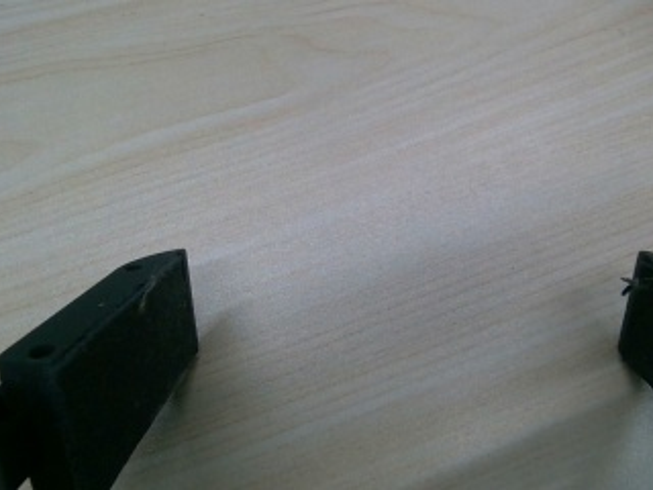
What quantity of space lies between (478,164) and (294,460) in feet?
0.287

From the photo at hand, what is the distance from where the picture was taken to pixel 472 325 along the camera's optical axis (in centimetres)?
10.1

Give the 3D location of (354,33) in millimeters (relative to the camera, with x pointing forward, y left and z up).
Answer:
(146, -9, 70)

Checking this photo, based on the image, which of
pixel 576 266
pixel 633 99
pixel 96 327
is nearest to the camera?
pixel 96 327

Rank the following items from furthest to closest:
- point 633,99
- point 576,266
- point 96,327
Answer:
point 633,99 > point 576,266 > point 96,327

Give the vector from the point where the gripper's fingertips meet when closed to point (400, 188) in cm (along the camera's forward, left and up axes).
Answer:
(0.7, 0.0, 2.3)

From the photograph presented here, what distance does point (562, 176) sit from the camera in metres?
0.115

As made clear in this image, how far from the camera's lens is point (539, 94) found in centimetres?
12.8

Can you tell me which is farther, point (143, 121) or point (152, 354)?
point (143, 121)

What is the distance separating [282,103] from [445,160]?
0.052 meters

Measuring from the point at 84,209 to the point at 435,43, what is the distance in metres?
0.116

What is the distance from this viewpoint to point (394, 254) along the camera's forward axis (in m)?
0.111

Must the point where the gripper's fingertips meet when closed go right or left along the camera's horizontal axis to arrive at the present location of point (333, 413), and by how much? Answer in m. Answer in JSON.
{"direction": "left", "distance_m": 0.019}

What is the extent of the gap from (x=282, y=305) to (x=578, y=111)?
4.02 inches

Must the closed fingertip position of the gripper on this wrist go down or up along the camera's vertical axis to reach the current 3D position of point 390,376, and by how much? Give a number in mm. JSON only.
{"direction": "down", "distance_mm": 22}

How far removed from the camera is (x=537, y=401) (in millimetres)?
93

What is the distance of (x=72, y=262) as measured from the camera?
0.120 m

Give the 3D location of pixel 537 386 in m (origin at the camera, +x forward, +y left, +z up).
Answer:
(0.094, -0.047, -0.032)

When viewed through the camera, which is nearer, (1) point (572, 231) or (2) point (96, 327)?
(2) point (96, 327)

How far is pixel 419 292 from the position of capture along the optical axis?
0.348 ft

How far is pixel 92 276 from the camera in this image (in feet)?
0.386

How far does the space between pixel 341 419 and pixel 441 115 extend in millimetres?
88

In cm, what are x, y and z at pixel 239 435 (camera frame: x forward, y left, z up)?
(9.7, 1.8, -4.1)

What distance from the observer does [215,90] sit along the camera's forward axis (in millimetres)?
141

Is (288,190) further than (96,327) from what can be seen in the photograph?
Yes

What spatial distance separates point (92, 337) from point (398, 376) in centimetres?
6.2

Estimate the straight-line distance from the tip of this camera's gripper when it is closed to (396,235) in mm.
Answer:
10
